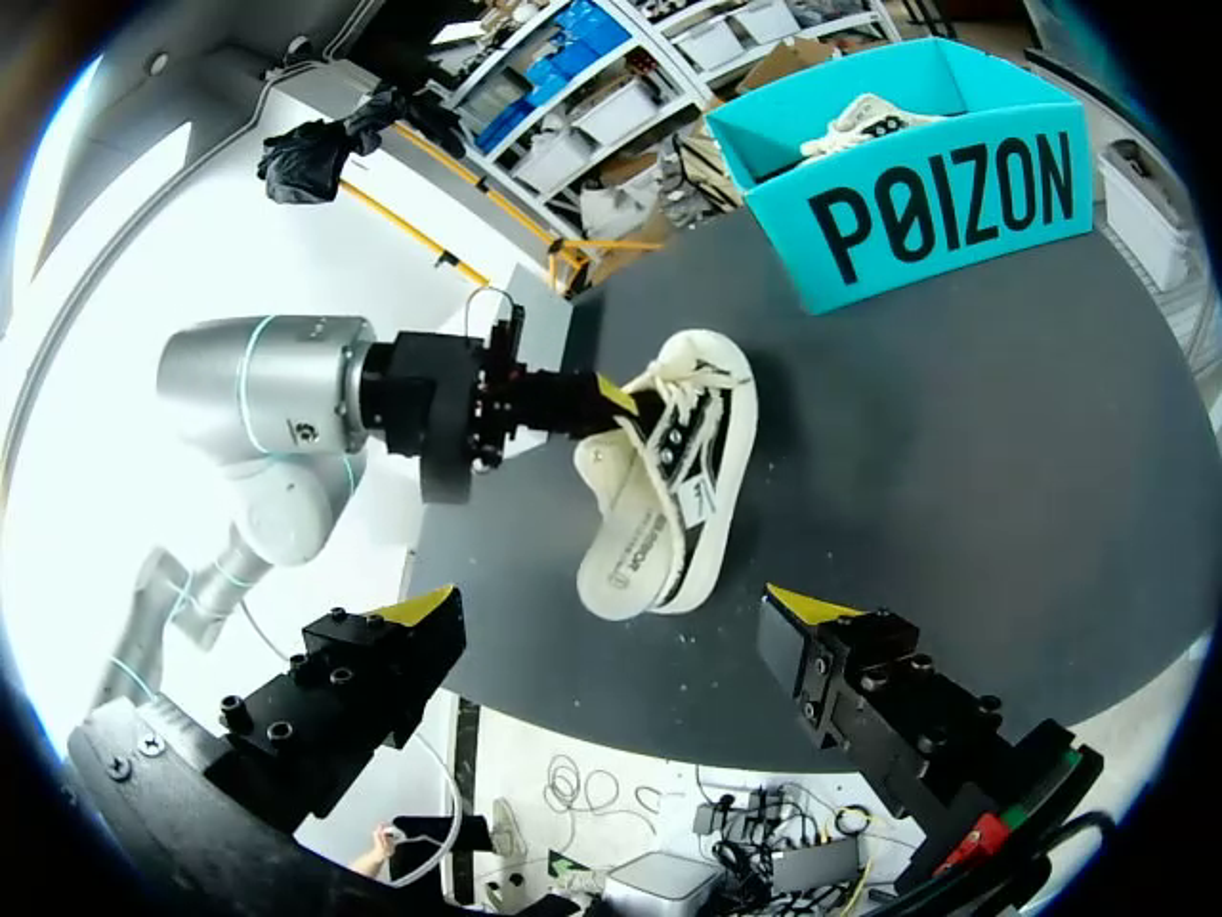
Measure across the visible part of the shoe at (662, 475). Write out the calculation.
Physical size ≈ 13.5 cm
Edges: (574, 452), (735, 495)
Size in pixels = √((735 - 574)² + (495 - 452)²) = 167 px
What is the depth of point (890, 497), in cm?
24.4
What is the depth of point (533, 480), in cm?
55.6
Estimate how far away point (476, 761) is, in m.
1.339
